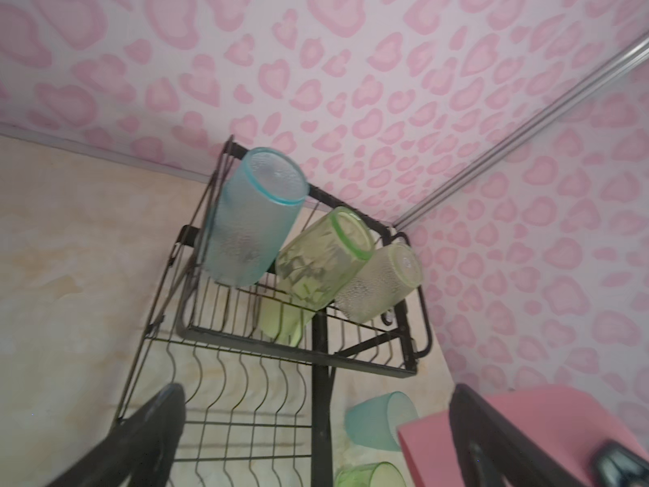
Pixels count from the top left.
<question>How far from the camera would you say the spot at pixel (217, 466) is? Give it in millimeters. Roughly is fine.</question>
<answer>359 mm.</answer>
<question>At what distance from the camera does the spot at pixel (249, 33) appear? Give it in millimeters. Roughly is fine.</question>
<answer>403 mm.</answer>
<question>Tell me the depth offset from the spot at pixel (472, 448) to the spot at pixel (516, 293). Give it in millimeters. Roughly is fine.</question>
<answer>656 mm.</answer>
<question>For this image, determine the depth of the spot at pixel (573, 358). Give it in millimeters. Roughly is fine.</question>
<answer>645 mm.</answer>
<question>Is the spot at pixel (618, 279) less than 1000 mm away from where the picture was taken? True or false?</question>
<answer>True.</answer>
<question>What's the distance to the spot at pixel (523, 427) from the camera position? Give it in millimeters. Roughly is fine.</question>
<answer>146 mm.</answer>
